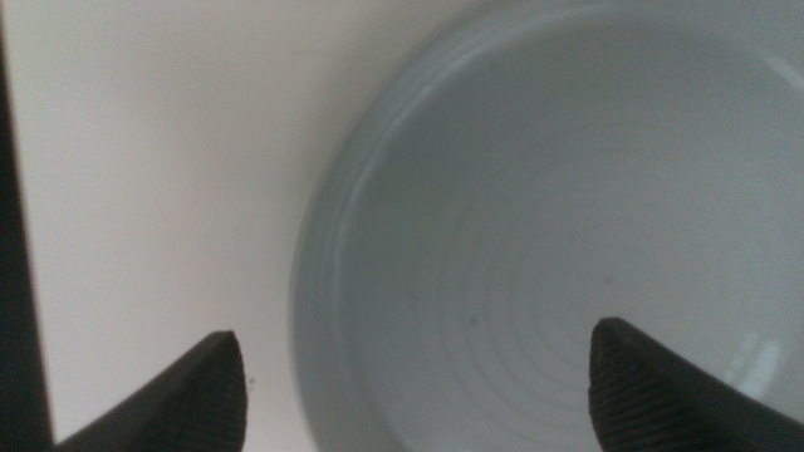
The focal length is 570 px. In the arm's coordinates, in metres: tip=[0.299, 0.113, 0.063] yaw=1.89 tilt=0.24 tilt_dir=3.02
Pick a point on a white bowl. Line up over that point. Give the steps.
White bowl: pixel (562, 188)
Spot straight below the gripper: (402, 297)
Offset right in the picture ≈ 0.048 m
Offset up in the picture ≈ 0.030 m
Picture right, in the arm's axes = (cos(yaw), sin(yaw)) = (cos(1.89), sin(1.89)) = (-0.314, 0.949)
Picture up, in the arm's axes = (-sin(yaw), cos(yaw)) = (-0.949, -0.314)
Move = offset right · picture right + offset up · picture up = 0.048 · (-0.314, 0.949) + 0.030 · (-0.949, -0.314) = (-0.044, 0.036) m
Target = tip + move = (0.299, 0.113) + (-0.044, 0.036) = (0.255, 0.149) m
Distance to move = √((-0.044)² + 0.036²) = 0.057 m
Lined up to begin with (within 0.02 m)? 0.057 ≥ 0.02, so no
